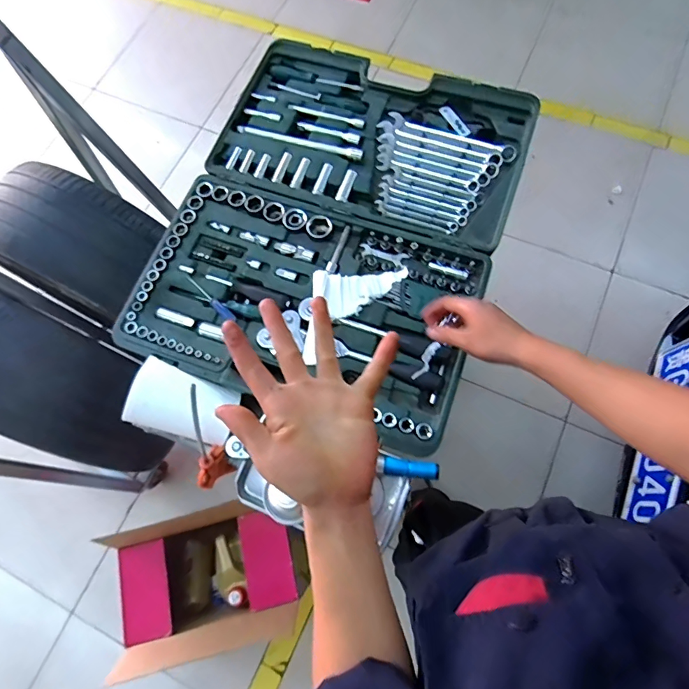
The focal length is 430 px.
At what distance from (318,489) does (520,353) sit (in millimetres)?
293

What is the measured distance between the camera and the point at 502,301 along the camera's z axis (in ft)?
5.346

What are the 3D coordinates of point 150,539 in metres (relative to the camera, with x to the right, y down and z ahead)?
(-0.507, 0.509, 1.113)

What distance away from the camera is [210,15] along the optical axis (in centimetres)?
199.0

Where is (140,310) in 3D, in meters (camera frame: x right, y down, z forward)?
(-0.333, -0.055, 0.692)

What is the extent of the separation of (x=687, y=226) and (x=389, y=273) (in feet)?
5.242

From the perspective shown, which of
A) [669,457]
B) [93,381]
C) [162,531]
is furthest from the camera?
[162,531]

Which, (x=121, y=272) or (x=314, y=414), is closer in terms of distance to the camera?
(x=314, y=414)

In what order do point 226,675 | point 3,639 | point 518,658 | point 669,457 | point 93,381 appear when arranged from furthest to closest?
point 3,639
point 226,675
point 93,381
point 669,457
point 518,658

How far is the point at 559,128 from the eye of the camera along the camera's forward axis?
5.576 ft

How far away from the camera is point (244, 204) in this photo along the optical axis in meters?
0.737

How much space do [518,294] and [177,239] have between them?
4.253 ft

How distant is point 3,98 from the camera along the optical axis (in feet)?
4.915

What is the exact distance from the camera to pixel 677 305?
151.6 centimetres

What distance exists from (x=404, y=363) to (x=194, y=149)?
5.491 ft

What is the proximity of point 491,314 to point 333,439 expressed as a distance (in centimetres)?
28.8

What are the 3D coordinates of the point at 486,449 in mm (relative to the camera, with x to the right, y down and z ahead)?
(599, 443, 1793)

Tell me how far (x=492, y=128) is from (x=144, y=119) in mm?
1629

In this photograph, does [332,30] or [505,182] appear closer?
[505,182]

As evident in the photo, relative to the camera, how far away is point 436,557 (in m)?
0.475

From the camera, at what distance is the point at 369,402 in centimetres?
34.4

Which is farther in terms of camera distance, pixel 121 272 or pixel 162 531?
pixel 162 531

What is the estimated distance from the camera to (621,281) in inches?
61.51
